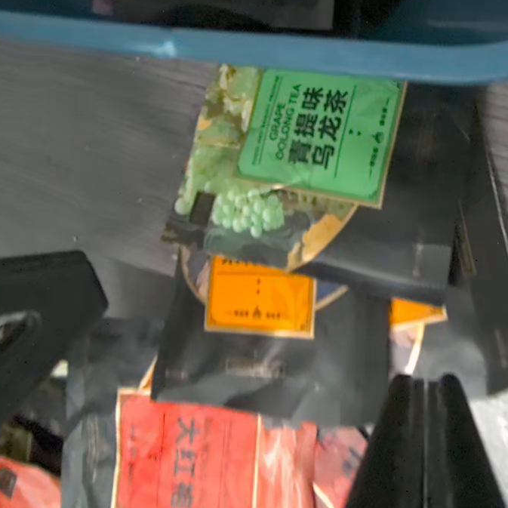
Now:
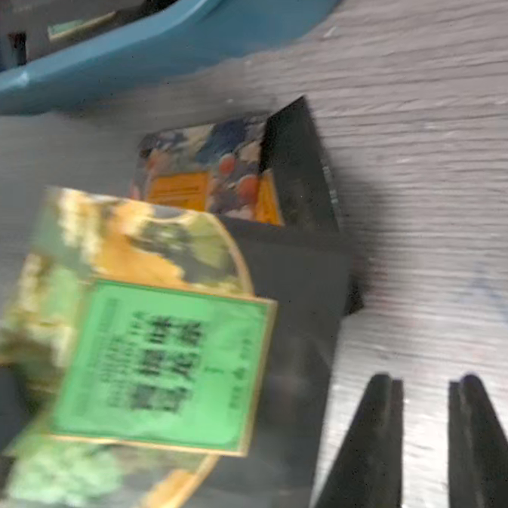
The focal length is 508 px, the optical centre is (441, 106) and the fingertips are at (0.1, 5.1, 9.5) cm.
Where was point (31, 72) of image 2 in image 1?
[179, 45]
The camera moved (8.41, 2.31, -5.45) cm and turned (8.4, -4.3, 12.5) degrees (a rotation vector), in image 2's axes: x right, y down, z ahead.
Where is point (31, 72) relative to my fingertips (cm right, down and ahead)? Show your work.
In image 1: (179, 45)
Lens distortion: small
Without the rotation = (179, 45) rotated by (-8.4, 4.3, -12.5) degrees = (226, 172)
Parallax in x = 226 − 31 = 195 px
Pixels from centre = 226 − 441 = -215 px
Depth = (focal length × move right − pixels from centre × move ahead) / parallax = (508 × 8.41 − (-215) × (-5.45)) / 195 = (4272.28 − 1171.75) / 195 = 3100.53 / 195 = 15.9 cm
Right of the camera = (x − centre x) × depth / focal length = (31 − 441) × 15.9 / 508 = -12.8 cm
Down from the camera = (y − centre y) × depth / focal length = (72 − 106) × 15.9 / 508 = -1.1 cm
From the fingertips = (right, down, depth) − fingertips = (-12.8, -1.1, 15.9) − (0.1, 5.1, 9.5) = (-12.9, -6.2, 6.4) cm
Between the fingers? no
